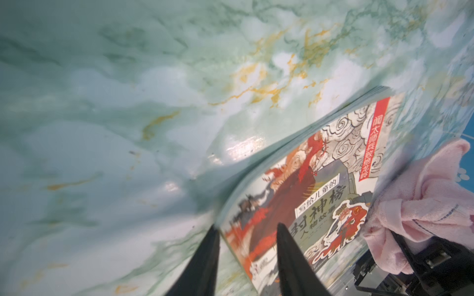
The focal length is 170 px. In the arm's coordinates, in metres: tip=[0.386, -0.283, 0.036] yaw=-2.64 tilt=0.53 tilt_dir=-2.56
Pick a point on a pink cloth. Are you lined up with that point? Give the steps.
Pink cloth: pixel (423, 207)
Where the gripper would land: (238, 222)
Offset right in the image ≈ 0.232 m
Offset up in the image ≈ -0.071 m, after correcting for the viewing angle (in raw pixels, the point is above the landing spot)
Image right, in the arm's axes = (cos(yaw), sin(yaw)) = (cos(-2.64), sin(-2.64)) = (-0.877, -0.481)
Image up, in the arm's axes = (-sin(yaw), cos(yaw)) = (0.481, -0.877)
Move = offset right × image right + offset up × image up = 0.232 × (-0.877, -0.481) + (-0.071) × (0.481, -0.877) = (-0.238, -0.049) m
Target = tip + move = (0.386, -0.283) + (-0.238, -0.049) = (0.148, -0.332) m
Distance to move = √((-0.238)² + (-0.049)²) = 0.243 m
Lined up (within 0.02 m)? 0.243 ≥ 0.02, so no
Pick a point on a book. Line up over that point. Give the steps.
Book: pixel (310, 187)
Where the gripper would land: (238, 222)
Offset right in the image ≈ 0.062 m
Offset up in the image ≈ 0.000 m
Image right, in the arm's axes = (cos(yaw), sin(yaw)) = (cos(-2.64), sin(-2.64)) = (-0.877, -0.481)
Image up, in the arm's axes = (-sin(yaw), cos(yaw)) = (0.481, -0.877)
Move = offset right × image right + offset up × image up = 0.062 × (-0.877, -0.481) + 0.000 × (0.481, -0.877) = (-0.054, -0.030) m
Target = tip + move = (0.386, -0.283) + (-0.054, -0.030) = (0.332, -0.313) m
Distance to move = √((-0.054)² + (-0.030)²) = 0.062 m
Lined up before moving (within 0.02 m)? 0.062 ≥ 0.02, so no
